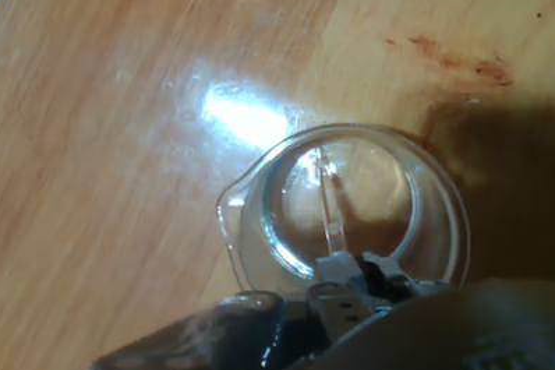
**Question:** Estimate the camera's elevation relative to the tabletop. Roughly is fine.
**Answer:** The camera is at 319 millimeters.

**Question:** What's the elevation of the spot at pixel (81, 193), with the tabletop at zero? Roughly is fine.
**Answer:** Its height is 0 millimeters.

